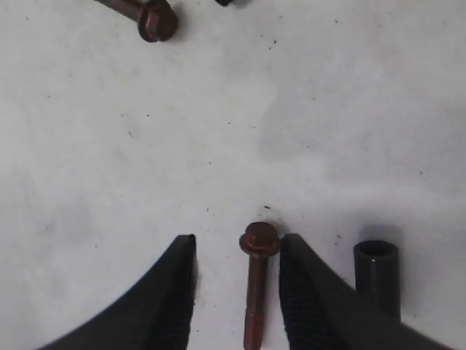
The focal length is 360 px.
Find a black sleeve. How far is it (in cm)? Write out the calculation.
Location: (378, 273)
Opposite edges: (355, 281), (399, 279)
Apparent size = sqrt((399 - 355)^2 + (281 - 279)^2) = 44 px
Physical size ≈ 1.8 cm
Distance from the camera = focal length * physical size / apparent size = 360 * 1.8 / 44 = 14.7 cm
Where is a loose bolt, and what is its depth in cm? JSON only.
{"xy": [255, 291], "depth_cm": 18.0}
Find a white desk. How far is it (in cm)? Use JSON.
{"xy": [328, 109], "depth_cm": 15.8}
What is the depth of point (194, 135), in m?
0.19
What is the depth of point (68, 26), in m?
0.20
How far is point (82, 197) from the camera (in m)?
0.23
